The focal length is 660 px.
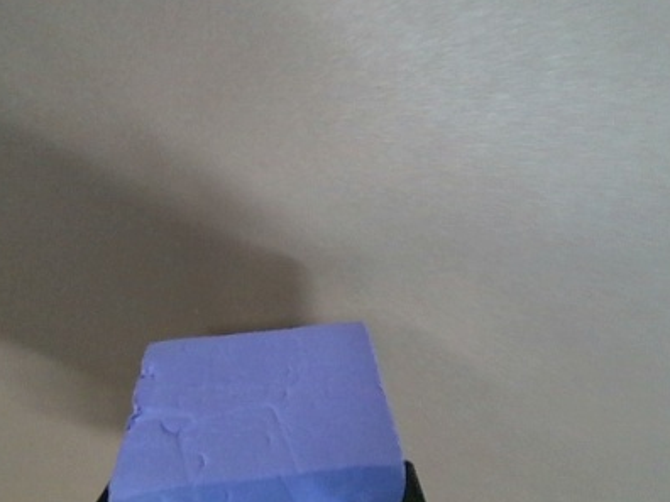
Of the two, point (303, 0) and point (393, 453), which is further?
point (303, 0)

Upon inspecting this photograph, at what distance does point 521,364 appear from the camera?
229 mm

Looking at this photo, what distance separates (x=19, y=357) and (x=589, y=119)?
191 millimetres

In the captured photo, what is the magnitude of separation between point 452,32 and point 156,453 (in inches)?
5.22

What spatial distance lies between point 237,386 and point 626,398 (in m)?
0.158

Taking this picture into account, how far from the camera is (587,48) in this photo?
0.617ft

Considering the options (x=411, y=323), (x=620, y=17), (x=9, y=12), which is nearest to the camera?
(x=9, y=12)

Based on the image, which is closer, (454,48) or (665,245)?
(454,48)

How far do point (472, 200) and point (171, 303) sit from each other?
9.8 cm

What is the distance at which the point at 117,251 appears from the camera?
0.194 meters

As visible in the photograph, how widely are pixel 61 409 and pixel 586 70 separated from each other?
0.195 meters

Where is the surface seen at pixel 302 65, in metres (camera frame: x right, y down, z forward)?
(-0.009, -0.051, 0.180)

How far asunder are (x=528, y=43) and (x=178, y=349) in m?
0.128

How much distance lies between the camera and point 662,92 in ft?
0.644

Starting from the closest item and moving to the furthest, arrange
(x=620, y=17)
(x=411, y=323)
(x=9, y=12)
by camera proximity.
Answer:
(x=9, y=12)
(x=620, y=17)
(x=411, y=323)

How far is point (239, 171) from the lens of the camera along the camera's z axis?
0.190 meters

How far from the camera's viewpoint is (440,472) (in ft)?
0.799

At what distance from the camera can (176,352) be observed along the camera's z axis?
0.546ft

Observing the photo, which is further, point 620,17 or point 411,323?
point 411,323

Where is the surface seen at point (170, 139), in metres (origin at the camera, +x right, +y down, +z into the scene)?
(-0.047, -0.032, 0.183)

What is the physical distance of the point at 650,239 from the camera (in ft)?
0.707

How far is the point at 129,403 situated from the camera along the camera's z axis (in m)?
0.215

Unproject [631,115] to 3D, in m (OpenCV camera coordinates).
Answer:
(0.088, -0.040, 0.198)
